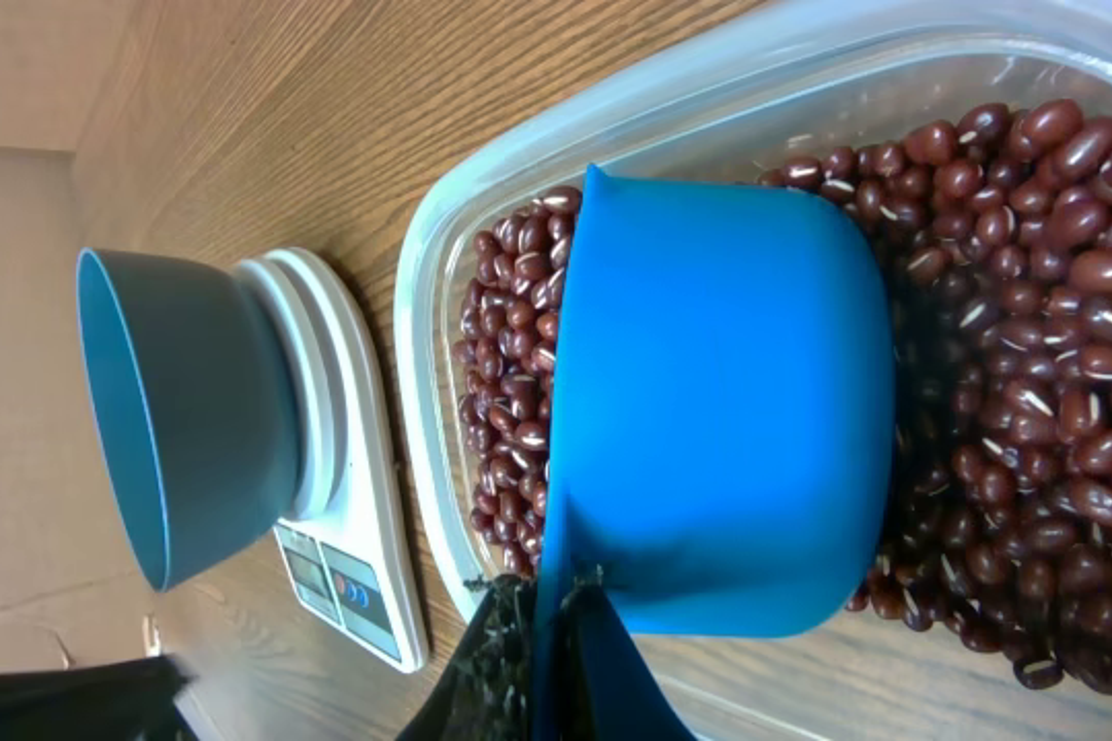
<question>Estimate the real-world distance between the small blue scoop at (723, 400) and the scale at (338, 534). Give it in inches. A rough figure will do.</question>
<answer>Around 12 in.</answer>
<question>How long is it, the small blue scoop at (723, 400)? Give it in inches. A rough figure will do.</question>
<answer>I'd say 3 in.</answer>
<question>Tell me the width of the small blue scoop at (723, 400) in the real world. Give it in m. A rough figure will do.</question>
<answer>My estimate is 0.05 m.</answer>
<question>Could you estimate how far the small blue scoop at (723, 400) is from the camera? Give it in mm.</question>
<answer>92 mm.</answer>
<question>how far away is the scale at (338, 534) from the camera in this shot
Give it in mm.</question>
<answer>Close to 345 mm.</answer>
